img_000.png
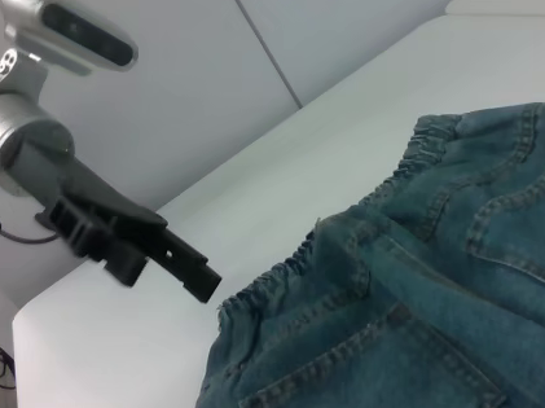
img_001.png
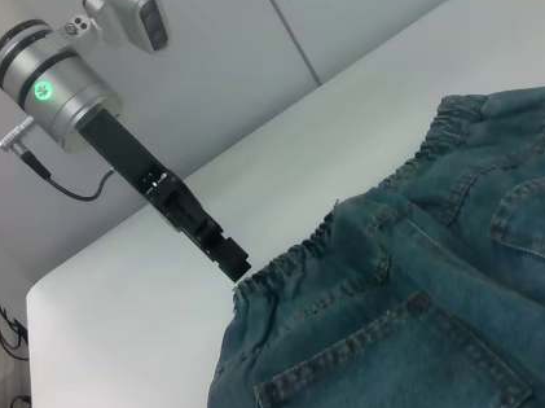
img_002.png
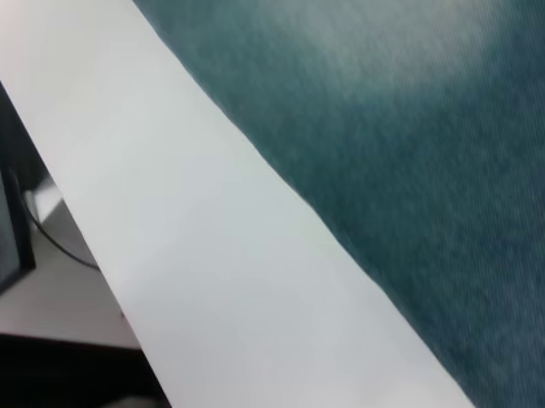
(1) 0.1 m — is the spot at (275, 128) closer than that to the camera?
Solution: No.
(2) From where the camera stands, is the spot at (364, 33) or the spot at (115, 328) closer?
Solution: The spot at (364, 33).
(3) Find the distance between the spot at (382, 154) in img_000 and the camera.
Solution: 0.65 m.
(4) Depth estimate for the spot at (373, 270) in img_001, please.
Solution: 0.48 m.
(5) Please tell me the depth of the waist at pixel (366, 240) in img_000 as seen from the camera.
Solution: 0.49 m.
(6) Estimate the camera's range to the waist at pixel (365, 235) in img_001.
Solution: 0.49 m.
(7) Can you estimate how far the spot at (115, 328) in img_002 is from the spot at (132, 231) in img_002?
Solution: 0.54 m.
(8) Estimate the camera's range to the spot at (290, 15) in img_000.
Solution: 0.82 m.
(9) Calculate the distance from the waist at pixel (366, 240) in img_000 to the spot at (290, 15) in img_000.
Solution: 0.40 m.
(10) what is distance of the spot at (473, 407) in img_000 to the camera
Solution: 0.37 m.
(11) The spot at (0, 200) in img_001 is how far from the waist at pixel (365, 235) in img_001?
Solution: 0.44 m.
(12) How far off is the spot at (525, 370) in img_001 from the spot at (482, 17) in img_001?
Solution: 0.49 m.
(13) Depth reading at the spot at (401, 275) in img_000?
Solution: 0.44 m.
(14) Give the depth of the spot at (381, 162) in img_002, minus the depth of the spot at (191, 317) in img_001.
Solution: -0.31 m.
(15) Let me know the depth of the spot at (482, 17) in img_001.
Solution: 0.76 m.
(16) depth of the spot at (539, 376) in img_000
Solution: 0.34 m.
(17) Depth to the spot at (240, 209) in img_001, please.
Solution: 0.69 m.
